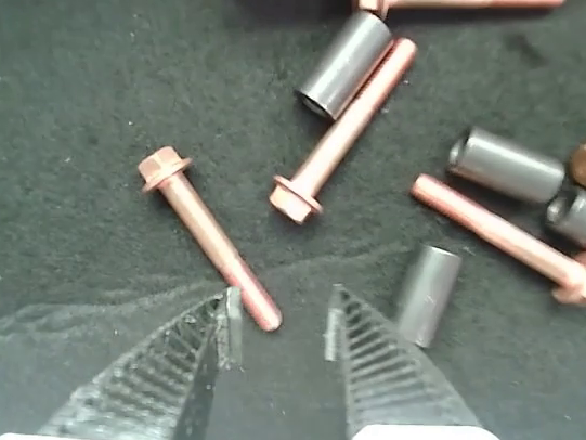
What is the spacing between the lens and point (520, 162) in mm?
165

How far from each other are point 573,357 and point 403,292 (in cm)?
6.9

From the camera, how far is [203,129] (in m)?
0.17

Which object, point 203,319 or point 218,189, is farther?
point 218,189

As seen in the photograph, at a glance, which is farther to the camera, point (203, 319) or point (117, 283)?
point (117, 283)

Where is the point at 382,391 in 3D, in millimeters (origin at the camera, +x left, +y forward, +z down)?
(-17, 91, 32)

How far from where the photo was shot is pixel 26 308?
0.583ft

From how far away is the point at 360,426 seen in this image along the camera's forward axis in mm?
84

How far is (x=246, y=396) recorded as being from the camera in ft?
0.59

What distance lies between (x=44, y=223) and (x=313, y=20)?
12.0 centimetres

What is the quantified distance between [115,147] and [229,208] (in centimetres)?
4.6

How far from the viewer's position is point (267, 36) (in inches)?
6.79

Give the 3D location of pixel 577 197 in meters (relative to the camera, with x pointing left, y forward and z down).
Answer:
(-0.099, 0.172, -0.008)

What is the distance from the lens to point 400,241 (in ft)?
0.58

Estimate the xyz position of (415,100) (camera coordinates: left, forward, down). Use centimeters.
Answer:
(-4.3, 17.5, -4.2)

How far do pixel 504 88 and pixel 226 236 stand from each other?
0.11m

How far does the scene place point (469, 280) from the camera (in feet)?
0.59

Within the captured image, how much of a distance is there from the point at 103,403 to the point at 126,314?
0.320 ft

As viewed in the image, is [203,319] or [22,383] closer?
[203,319]

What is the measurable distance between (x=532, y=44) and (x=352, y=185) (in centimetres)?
8.0

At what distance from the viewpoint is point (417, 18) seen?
0.569ft
